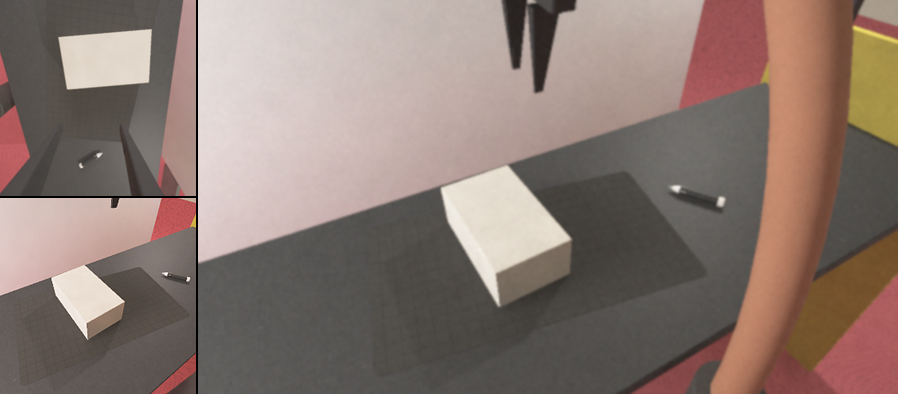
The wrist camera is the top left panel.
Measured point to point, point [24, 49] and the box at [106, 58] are 23.9 centimetres apart.
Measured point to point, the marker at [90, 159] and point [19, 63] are 40.6 centimetres apart.
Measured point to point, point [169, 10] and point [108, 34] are 19.6 centimetres apart.
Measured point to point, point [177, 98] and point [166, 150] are 47.8 centimetres apart.
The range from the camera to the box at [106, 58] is 34.8 centimetres.
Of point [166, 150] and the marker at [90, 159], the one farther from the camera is point [166, 150].
